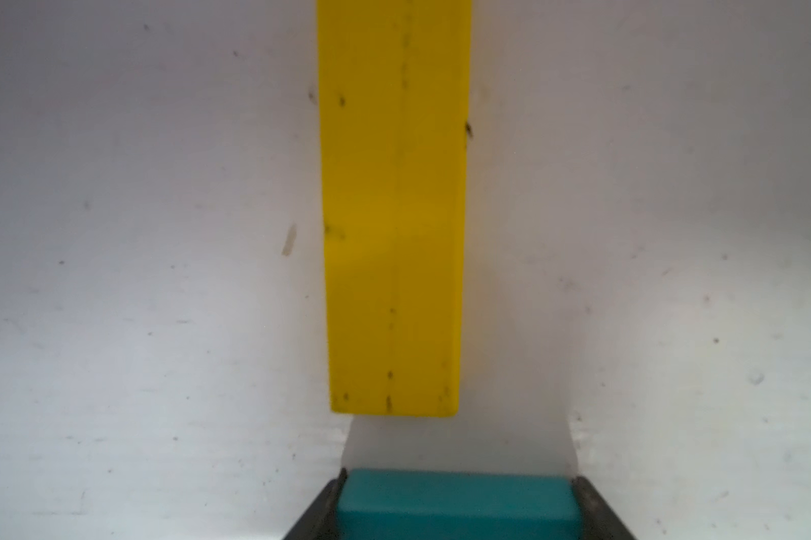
You're looking through the wrist camera. How would you move to aim straight at the yellow block near [394, 210] (centimetres)? Round it. -> left: 1, then up: 7
What's the camera depth reading for the teal block near [457, 531] (centimetres)? Round it. Leave out the unit. -> 8
